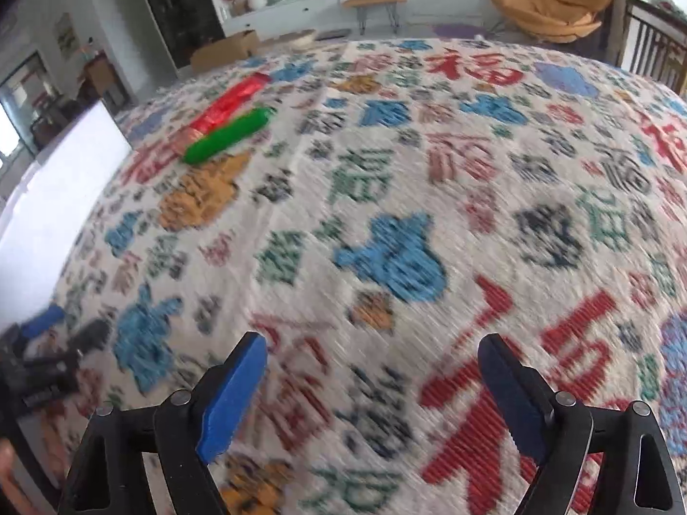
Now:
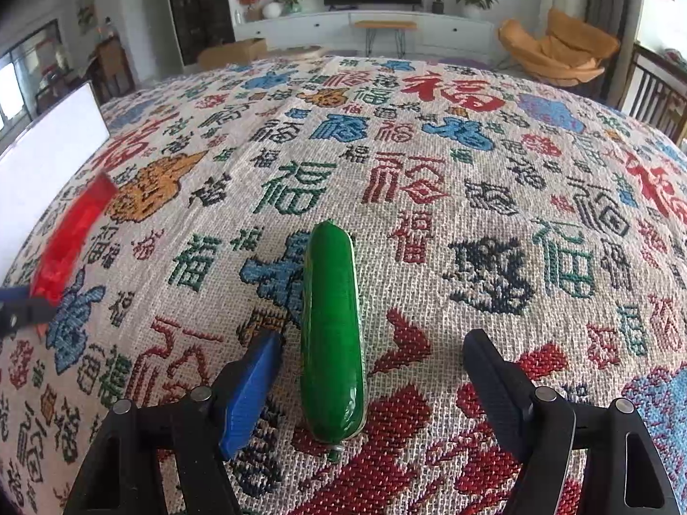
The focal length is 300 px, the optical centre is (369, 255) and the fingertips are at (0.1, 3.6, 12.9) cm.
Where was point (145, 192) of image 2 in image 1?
[198, 197]
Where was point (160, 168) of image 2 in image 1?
[206, 172]
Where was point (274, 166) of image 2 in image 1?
[332, 156]
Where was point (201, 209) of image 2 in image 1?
[270, 206]
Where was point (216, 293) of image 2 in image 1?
[313, 283]
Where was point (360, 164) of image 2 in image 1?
[414, 147]
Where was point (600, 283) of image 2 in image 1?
[633, 237]
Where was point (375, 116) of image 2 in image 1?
[411, 99]
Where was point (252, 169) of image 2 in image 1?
[310, 161]
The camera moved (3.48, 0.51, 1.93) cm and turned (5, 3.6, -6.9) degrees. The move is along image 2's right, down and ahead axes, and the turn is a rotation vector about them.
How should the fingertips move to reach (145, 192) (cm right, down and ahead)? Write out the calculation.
Match in image 1: (198, 197)
Lens distortion: too large to triangulate
Depth by eye ≈ 19.5 cm
Right of the camera ≈ -18.8 cm
Down from the camera ≈ -5.3 cm
Offset = (right, down, depth) − fingertips = (-18.8, -5.3, 19.5) − (0.1, 3.6, 12.9) = (-18.9, -8.9, 6.6) cm
If I closed now, would that point be between the fingertips? no
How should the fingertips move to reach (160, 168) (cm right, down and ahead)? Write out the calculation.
Match in image 1: (206, 172)
Lens distortion: too large to triangulate
Depth by eye ≈ 21.7 cm
Right of the camera ≈ -19.2 cm
Down from the camera ≈ -8.0 cm
Offset = (right, down, depth) − fingertips = (-19.2, -8.0, 21.7) − (0.1, 3.6, 12.9) = (-19.3, -11.6, 8.8) cm
If I closed now, would that point be between the fingertips? no
